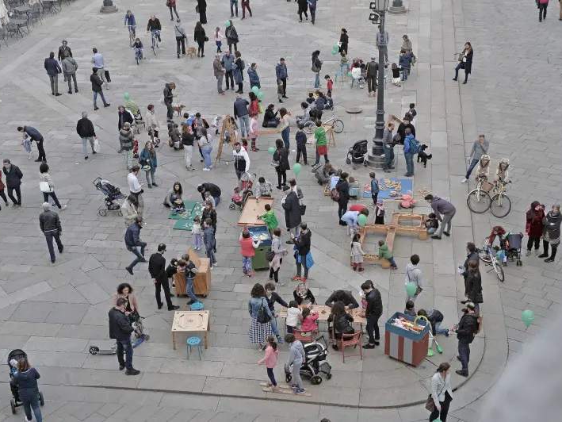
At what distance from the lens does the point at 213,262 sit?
17.5 metres

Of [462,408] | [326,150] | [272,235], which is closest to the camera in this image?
[462,408]

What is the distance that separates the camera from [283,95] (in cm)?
2740

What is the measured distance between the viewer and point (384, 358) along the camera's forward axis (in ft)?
46.4

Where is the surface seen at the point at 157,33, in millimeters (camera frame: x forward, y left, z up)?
(32499, 5559, 7966)

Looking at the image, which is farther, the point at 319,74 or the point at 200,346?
the point at 319,74

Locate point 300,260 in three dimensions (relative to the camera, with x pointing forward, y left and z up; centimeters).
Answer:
(1654, -45, -113)

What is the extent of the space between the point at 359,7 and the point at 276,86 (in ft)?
37.5

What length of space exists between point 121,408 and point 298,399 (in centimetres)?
324

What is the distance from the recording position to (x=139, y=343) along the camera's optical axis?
14840 mm

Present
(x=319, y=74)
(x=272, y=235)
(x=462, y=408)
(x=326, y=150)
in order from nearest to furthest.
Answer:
(x=462, y=408), (x=272, y=235), (x=326, y=150), (x=319, y=74)

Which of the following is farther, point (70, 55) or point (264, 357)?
point (70, 55)

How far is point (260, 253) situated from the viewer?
17.0 metres

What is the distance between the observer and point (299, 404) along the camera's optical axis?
1320 centimetres

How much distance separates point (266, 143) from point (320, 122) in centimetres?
265

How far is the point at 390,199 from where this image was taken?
20.4 m

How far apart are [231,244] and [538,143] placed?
11335mm

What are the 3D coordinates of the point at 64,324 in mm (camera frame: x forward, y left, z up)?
(15497, 4650, -2444)

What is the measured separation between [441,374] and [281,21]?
27407 mm

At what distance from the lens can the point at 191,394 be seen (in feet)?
44.4

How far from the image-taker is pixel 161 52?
107ft

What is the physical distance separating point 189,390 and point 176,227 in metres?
6.56

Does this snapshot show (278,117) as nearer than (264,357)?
No
